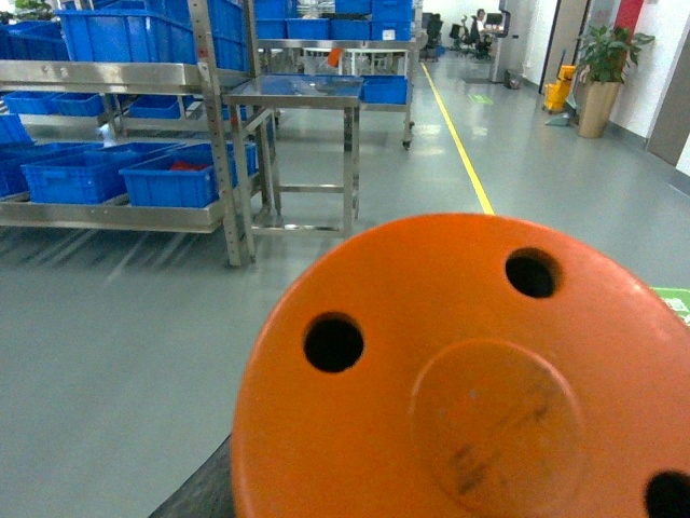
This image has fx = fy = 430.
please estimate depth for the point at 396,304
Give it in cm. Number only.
7.9

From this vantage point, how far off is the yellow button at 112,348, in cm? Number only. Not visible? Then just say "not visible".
not visible

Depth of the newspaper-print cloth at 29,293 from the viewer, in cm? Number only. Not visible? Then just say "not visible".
not visible

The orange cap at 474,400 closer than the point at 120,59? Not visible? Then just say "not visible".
yes

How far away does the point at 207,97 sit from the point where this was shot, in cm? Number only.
166.8

